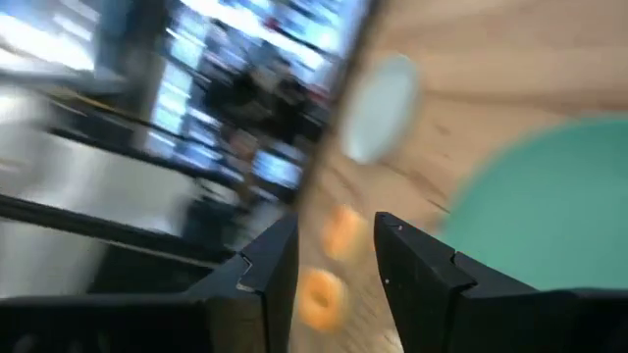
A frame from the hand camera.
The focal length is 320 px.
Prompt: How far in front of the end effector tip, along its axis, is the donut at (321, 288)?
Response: 0.280 meters

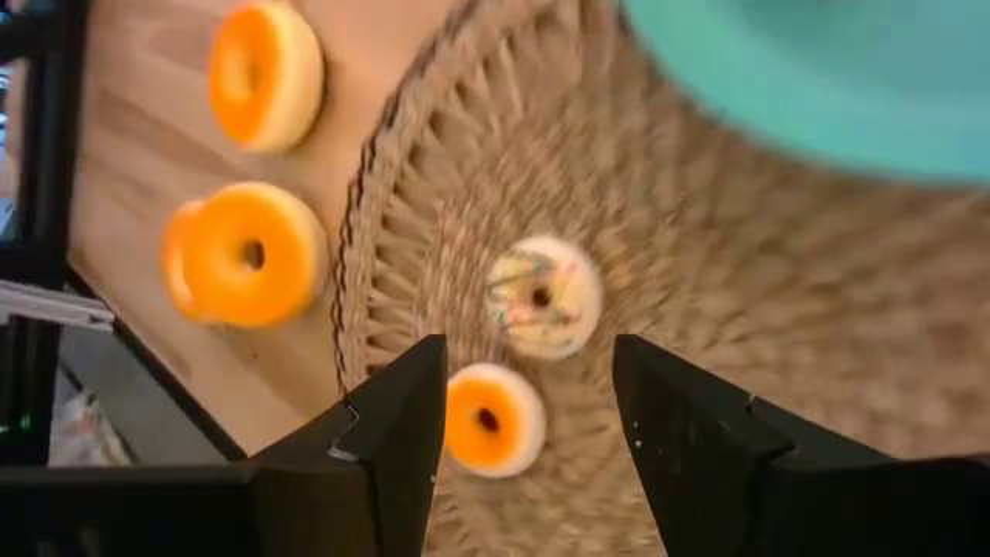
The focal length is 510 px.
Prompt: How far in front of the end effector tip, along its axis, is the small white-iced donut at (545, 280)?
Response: 0.083 meters

